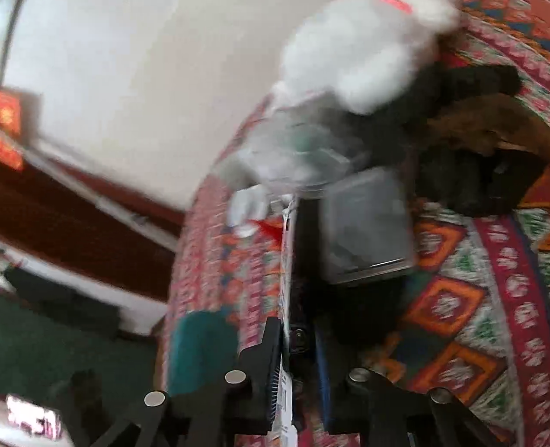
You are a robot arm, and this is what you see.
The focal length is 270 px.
How far back from the lens is the spot at (244, 213), in inches? 12.4 in
Tell me how far into the scene the spot at (407, 89) sits, measured from the camera. In inches, please. 5.5 in
Find the distance between the spot at (415, 300) and the camera. In inches, please. 5.0 in
The spot at (426, 313) is how far from the camera, in inches? 4.7 in
What's the camera depth reading for the spot at (276, 329), in inches? 4.1 in
What distance is the spot at (131, 396) from the camera at, in inches? 64.1 in
Estimate the camera's range to the spot at (242, 276). In inches, please. 11.5 in
